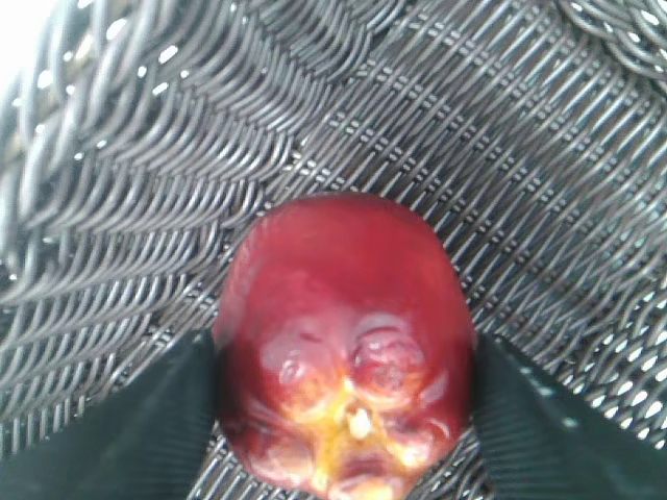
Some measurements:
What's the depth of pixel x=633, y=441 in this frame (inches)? 3.0in.
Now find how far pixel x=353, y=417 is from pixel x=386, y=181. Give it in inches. 3.9in.
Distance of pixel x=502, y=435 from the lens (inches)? 4.0in.
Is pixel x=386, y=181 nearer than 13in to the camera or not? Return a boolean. True
